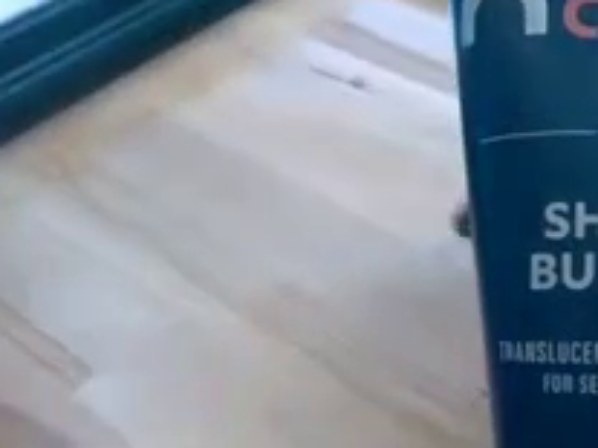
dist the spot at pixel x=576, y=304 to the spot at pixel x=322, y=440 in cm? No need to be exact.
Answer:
Approximately 26 centimeters
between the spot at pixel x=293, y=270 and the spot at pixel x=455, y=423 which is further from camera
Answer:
The spot at pixel x=293, y=270
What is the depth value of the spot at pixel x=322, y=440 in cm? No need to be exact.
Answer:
Approximately 33 centimeters
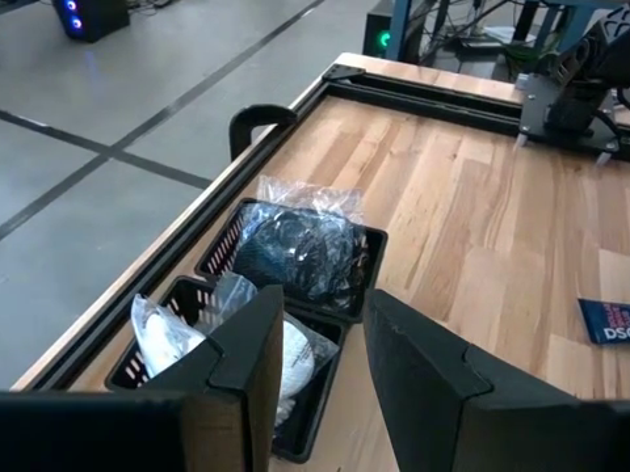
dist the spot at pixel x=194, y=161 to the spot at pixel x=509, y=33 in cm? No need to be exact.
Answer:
Approximately 245 centimeters
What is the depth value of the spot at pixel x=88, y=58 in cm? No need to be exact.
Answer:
Approximately 307 centimeters
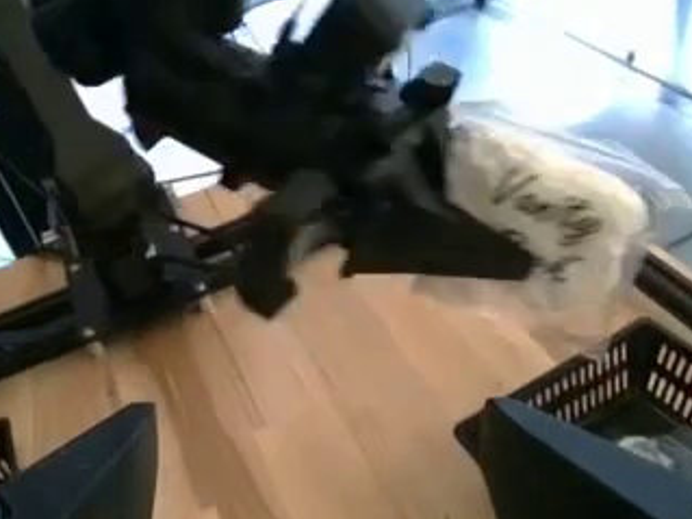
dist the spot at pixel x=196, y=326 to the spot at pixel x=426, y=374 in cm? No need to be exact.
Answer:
Approximately 21 centimeters
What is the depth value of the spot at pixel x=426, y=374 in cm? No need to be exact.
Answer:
Approximately 54 centimeters
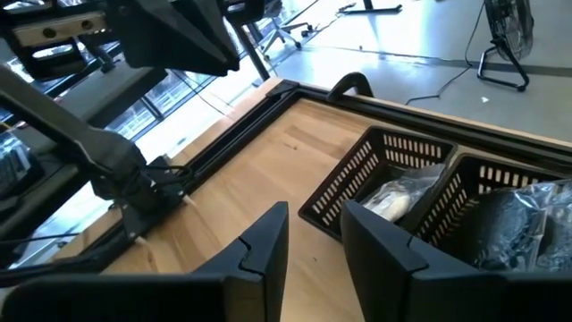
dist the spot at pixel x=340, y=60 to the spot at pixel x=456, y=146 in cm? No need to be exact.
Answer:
Approximately 241 centimeters
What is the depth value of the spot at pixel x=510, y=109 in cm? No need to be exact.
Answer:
Approximately 140 centimeters
